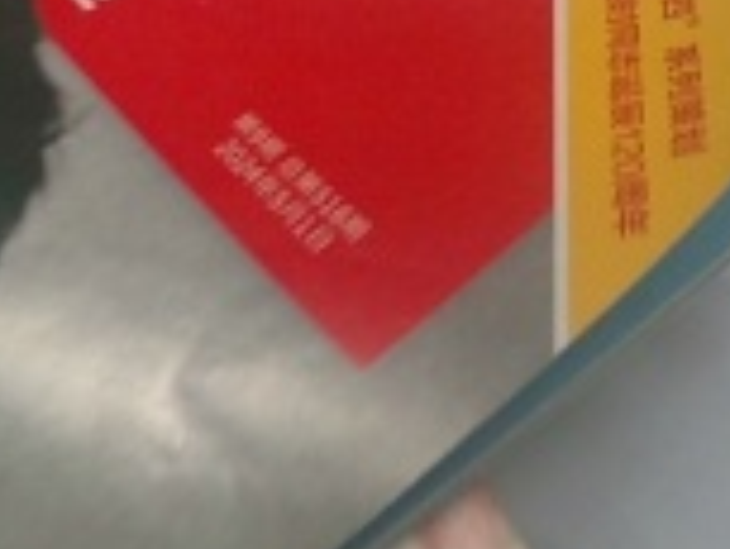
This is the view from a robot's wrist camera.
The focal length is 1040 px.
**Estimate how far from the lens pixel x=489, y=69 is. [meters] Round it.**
The depth is 0.12 meters.

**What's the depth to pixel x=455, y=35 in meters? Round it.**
Maybe 0.12 meters.

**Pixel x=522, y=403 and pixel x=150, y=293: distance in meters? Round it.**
Close to 0.04 meters.

